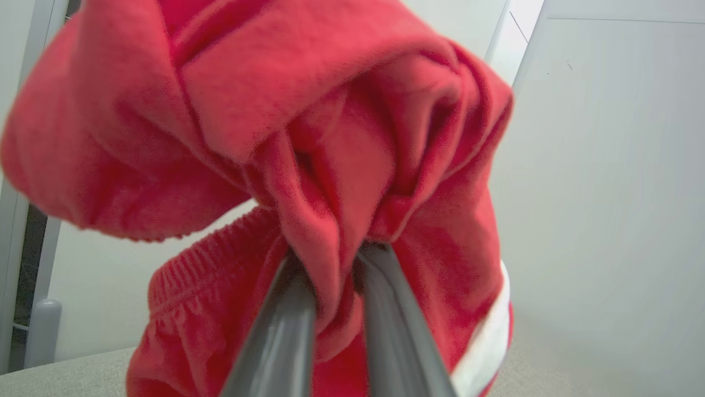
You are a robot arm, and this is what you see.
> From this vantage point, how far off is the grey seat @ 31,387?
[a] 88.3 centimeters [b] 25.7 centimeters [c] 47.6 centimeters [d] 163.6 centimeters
[b]
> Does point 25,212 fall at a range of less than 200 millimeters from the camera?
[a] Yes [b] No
[b]
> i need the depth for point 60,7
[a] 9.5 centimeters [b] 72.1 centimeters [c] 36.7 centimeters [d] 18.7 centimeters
[c]
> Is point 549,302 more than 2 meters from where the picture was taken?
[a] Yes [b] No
[b]
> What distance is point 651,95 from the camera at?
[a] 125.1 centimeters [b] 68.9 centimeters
[b]
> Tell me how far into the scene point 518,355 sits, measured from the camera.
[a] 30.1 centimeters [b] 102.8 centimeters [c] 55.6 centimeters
[c]
